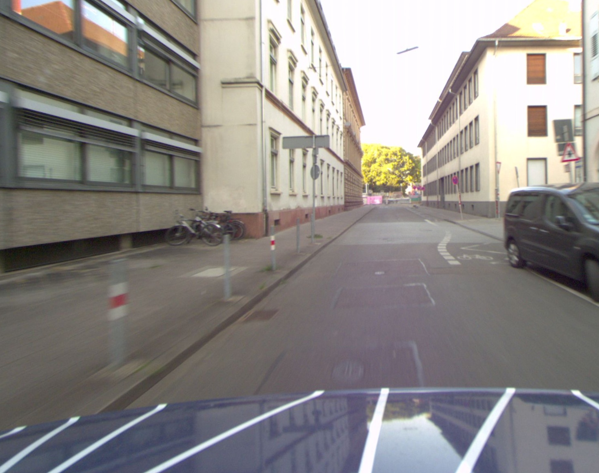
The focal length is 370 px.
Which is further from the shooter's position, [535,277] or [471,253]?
[471,253]

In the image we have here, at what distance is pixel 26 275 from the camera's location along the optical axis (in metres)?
8.86

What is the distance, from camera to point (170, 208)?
1277 centimetres

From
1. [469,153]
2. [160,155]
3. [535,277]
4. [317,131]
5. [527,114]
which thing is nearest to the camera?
[535,277]

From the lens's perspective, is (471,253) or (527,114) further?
(527,114)

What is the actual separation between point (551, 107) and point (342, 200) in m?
22.3

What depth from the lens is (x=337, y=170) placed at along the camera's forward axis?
118 ft

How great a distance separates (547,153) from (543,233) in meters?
19.7

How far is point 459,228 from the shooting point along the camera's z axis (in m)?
18.5

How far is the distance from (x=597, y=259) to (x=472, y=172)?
2543 cm

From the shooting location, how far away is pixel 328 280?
26.4 ft

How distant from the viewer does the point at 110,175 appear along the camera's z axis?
1663cm

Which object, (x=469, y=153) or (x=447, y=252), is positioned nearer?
(x=447, y=252)

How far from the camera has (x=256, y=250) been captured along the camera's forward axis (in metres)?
12.1

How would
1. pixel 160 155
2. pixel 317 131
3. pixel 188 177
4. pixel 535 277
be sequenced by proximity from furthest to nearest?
pixel 317 131, pixel 188 177, pixel 160 155, pixel 535 277

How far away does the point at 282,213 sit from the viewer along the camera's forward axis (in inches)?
687

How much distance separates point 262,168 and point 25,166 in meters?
22.1

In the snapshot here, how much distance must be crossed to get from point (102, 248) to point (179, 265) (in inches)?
84.2

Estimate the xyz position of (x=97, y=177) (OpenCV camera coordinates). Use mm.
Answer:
(-13493, -4309, 29782)

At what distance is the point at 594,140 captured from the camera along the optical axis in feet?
32.2

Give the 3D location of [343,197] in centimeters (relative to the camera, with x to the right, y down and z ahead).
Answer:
(509, -428, 3993)

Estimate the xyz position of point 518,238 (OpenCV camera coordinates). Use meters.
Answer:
(4.51, 0.07, 6.90)

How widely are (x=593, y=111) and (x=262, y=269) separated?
36.6 ft
